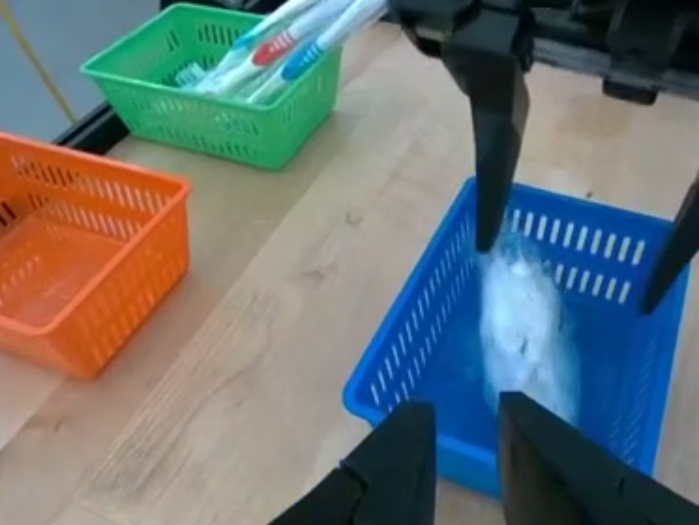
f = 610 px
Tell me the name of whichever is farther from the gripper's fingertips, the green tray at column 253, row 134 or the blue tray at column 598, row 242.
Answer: the green tray
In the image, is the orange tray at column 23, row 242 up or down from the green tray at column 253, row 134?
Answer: down
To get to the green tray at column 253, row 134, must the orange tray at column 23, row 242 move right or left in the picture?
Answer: right
